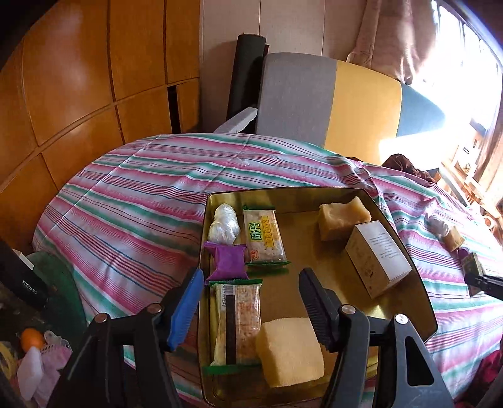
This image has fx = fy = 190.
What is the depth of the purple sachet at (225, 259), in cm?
23.2
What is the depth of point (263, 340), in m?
0.146
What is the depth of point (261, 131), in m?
0.973
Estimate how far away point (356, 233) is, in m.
0.246
